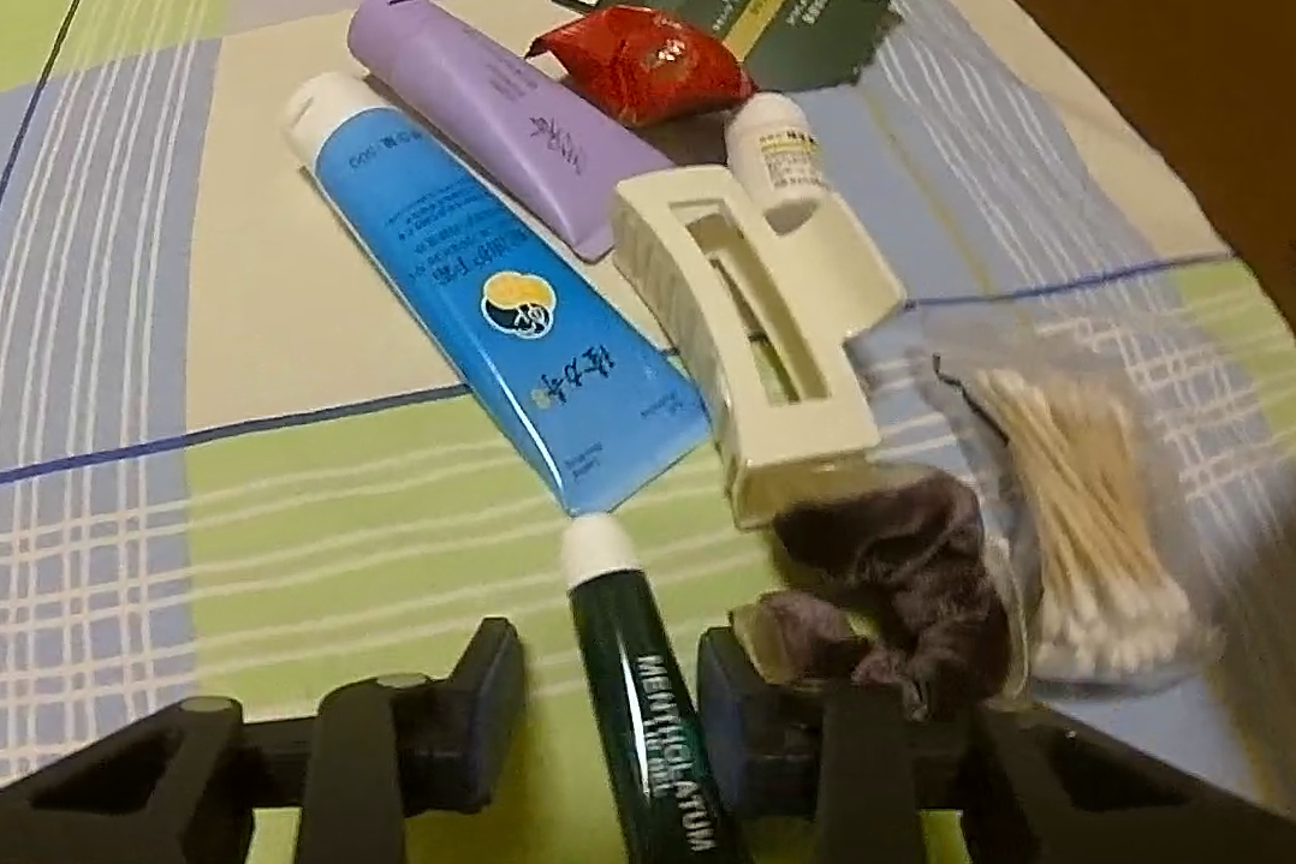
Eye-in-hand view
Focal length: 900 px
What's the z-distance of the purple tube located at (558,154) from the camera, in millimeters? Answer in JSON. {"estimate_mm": 237}
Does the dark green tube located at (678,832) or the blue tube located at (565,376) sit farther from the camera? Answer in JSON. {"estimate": "blue tube"}
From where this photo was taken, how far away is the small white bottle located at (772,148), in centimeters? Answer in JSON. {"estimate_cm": 22.7}
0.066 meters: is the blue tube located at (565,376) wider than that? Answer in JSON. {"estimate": false}
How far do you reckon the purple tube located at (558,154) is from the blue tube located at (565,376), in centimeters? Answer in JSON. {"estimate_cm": 7.2}
